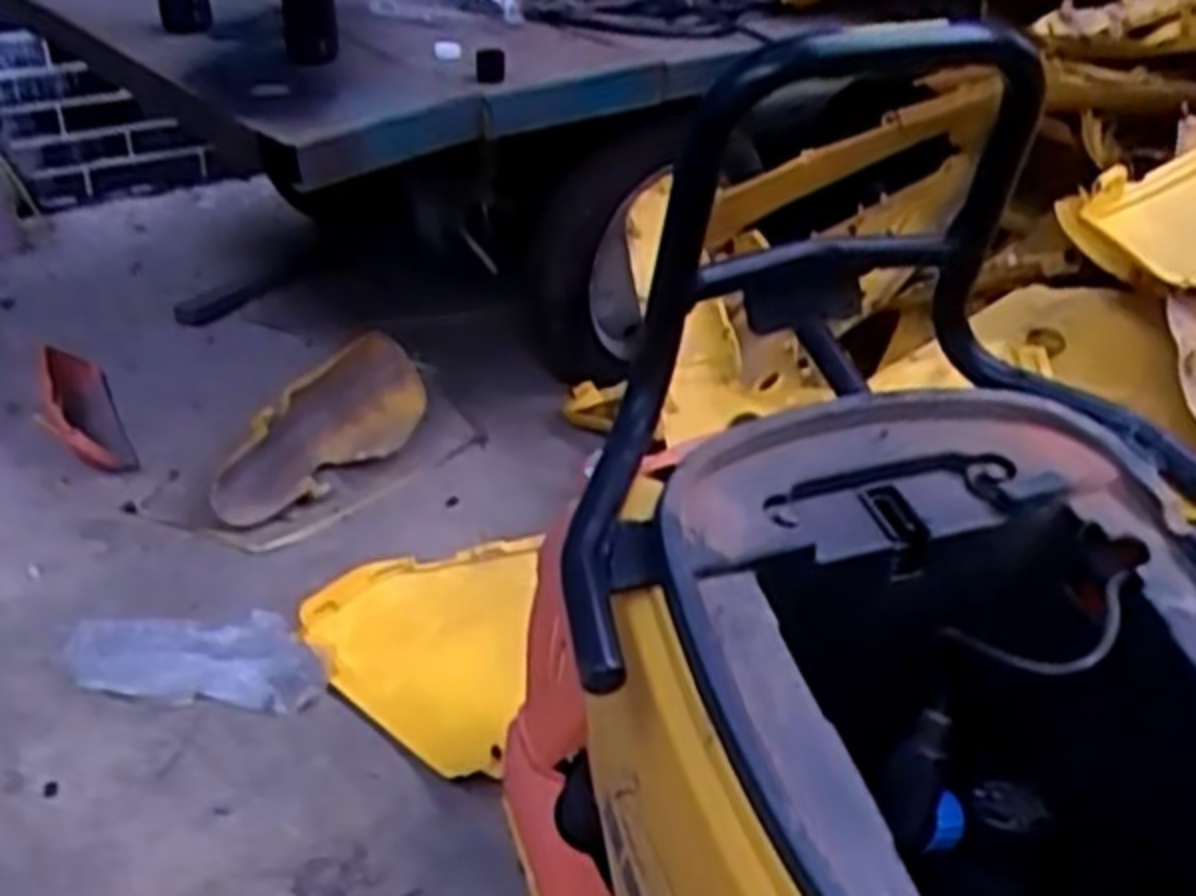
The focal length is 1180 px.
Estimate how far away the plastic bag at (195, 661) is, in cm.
127.7
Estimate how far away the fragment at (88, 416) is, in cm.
166.6
